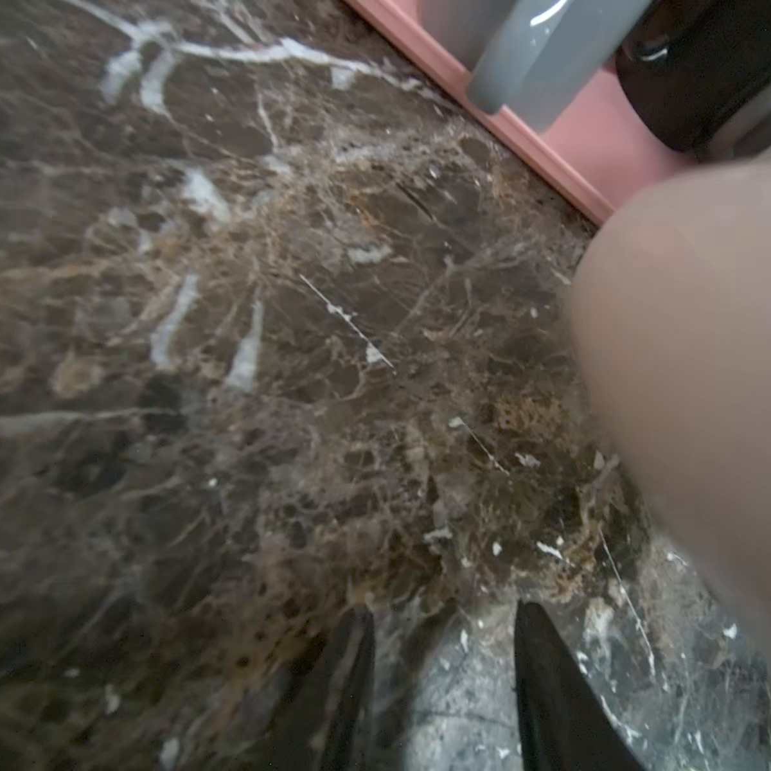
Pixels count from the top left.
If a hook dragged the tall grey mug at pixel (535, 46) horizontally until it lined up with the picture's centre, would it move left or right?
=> left
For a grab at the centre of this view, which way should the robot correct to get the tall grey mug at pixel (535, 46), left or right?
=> right
